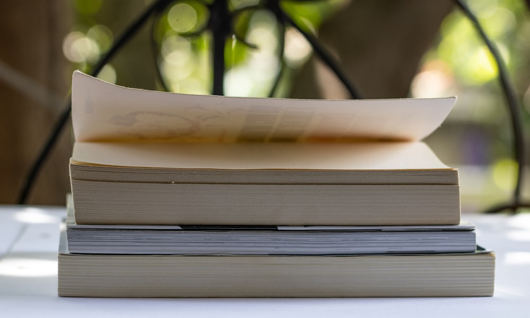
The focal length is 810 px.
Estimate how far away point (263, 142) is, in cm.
45.6
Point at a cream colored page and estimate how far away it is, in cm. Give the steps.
Position in the image: (241, 116)
Opposite edges: (72, 114), (443, 119)
Apparent size = √((443 - 72)² + (119 - 114)²) = 371 px
Physical size ≈ 18.9 cm
Distance from the camera = focal length × physical size / apparent size = 810 × 18.9 / 371 = 41.3 cm
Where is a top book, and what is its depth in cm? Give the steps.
Position in the image: (255, 159)
Opposite edges: (72, 153), (457, 172)
Apparent size = √((457 - 72)² + (172 - 153)²) = 385 px
Physical size ≈ 19.1 cm
Distance from the camera = focal length × physical size / apparent size = 810 × 19.1 / 385 = 40.2 cm
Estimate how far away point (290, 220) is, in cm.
39.7
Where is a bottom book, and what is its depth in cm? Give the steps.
Position in the image: (274, 276)
Opposite edges: (58, 276), (494, 276)
Apparent size = 494 - 58 = 436 px
Physical size ≈ 21.6 cm
Distance from the camera = focal length × physical size / apparent size = 810 × 21.6 / 436 = 40.1 cm
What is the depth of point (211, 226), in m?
0.393
